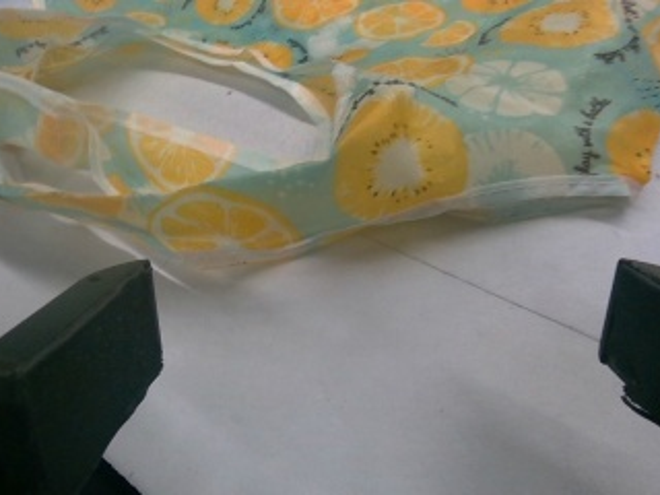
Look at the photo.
The distance between the lens and the surface at (427, 397) is 13 cm.
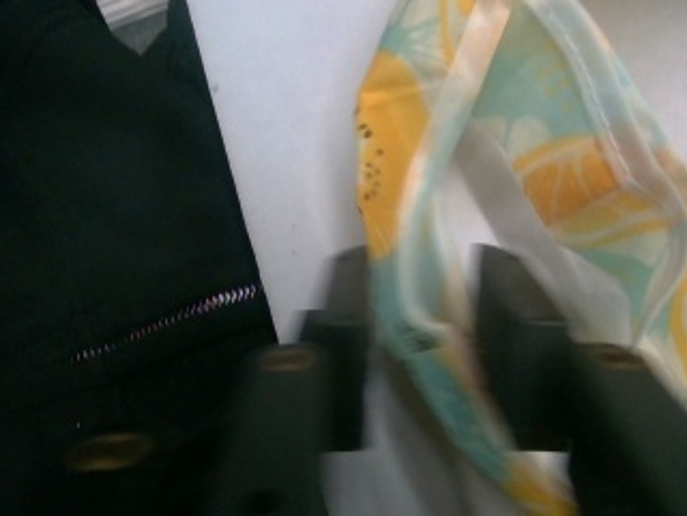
The distance between the lens and the surface at (393, 119) is 8 cm.
